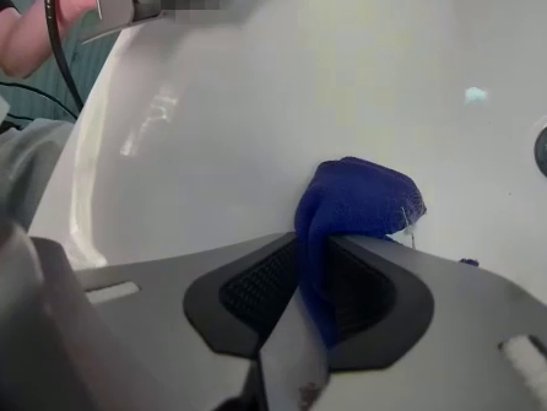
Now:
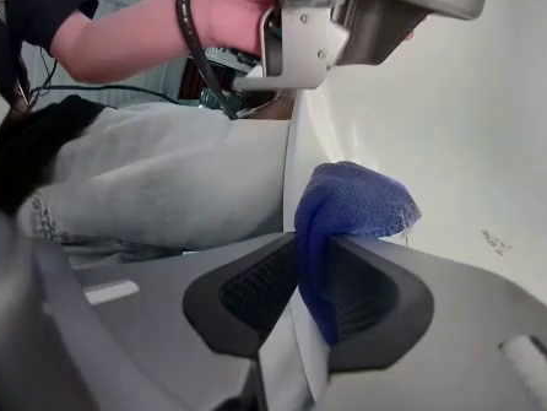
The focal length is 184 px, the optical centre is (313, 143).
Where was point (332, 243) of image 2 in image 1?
on the gripper
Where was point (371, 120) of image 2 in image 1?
[168, 133]
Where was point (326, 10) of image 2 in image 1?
moved
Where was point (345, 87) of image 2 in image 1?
[145, 85]
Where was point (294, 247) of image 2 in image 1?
on the gripper
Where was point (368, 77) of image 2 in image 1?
[184, 67]
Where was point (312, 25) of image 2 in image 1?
moved
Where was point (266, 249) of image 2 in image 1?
on the gripper
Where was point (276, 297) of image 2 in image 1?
on the gripper
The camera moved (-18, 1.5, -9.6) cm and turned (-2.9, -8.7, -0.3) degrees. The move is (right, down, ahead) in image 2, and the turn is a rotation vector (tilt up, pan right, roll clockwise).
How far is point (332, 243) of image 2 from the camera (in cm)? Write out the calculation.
Match in image 1: it moves with the camera, so can't triangulate
Depth ≈ 9.3 cm
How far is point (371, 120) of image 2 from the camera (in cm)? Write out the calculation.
Match in image 1: (168, 133)
Lens distortion: too large to triangulate
Depth ≈ 24.7 cm
